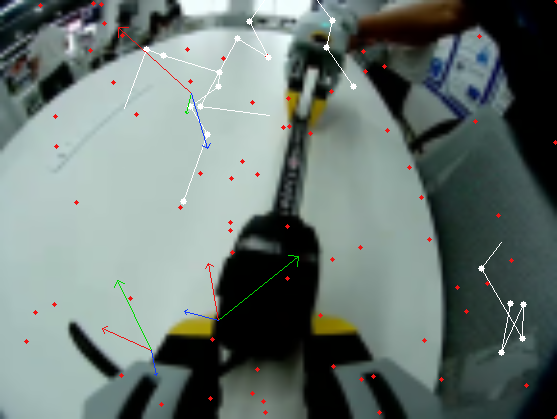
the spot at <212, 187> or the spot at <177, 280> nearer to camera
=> spot at <177, 280>
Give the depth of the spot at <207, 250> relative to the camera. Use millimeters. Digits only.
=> 170
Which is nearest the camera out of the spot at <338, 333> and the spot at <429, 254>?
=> spot at <338, 333>
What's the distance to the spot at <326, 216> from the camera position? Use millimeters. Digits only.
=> 206
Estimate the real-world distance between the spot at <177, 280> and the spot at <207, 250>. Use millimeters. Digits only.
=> 36
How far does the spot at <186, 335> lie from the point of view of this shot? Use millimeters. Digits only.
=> 78
